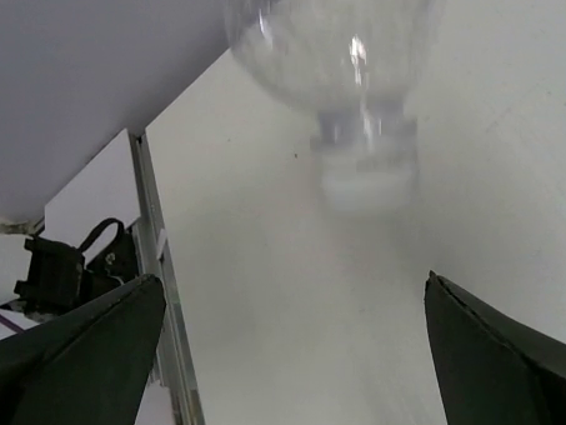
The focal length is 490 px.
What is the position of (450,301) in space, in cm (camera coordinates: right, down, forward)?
(4.3, 2.3, 12.1)

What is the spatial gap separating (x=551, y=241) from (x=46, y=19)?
647 mm

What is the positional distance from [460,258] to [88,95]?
0.60 m

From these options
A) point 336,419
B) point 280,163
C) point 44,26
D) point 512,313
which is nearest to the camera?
point 512,313

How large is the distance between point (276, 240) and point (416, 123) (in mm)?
185

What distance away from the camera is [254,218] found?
21.76 inches

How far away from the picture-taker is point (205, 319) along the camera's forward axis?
54.3 cm

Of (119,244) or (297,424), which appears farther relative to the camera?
(119,244)

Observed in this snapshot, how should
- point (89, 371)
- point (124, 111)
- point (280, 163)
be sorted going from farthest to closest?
point (124, 111)
point (280, 163)
point (89, 371)

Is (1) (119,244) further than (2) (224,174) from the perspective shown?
Yes

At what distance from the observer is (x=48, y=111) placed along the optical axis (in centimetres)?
75.1

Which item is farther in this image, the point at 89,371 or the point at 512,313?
the point at 512,313

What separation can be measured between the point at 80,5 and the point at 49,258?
0.34 m

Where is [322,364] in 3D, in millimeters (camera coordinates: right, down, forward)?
(36, 135, 430)

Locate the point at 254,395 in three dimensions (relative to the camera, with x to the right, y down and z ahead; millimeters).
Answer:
(-27, 176, 465)

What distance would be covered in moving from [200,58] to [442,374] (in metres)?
0.70

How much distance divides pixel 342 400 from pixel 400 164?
219 millimetres

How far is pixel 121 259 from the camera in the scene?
658 mm

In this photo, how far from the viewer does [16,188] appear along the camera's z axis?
2.736 ft

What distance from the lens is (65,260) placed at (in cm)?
55.5

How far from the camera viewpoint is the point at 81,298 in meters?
0.58

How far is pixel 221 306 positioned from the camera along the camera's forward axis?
0.53m

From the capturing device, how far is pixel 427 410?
36.0 cm
